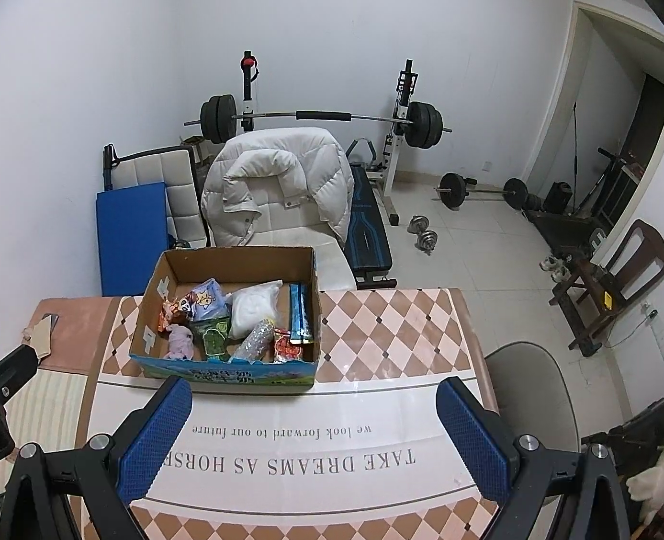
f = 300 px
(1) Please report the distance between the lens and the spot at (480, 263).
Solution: Around 1.88 meters.
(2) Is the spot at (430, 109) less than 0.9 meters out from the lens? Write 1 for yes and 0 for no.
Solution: 0
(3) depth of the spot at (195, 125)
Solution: Looks like 1.76 meters.
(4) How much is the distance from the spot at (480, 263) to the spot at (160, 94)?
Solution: About 2.31 meters apart.
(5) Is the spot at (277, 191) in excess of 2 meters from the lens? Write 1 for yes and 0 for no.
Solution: 0
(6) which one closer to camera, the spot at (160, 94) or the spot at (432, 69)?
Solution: The spot at (160, 94), I think.
